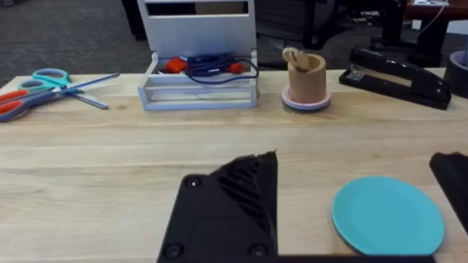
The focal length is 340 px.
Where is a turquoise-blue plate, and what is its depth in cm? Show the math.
Pixel: (387, 220)
Endpoints: (332, 216), (441, 216)
Span in pixels = 441 - 332 = 109 px
Actual span ≈ 11.5 cm
Depth = focal length × actual span / span in pixels = 340 × 11.5 / 109 = 35.9 cm
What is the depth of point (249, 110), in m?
0.551
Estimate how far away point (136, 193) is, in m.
0.408
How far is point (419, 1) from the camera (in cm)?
134.8
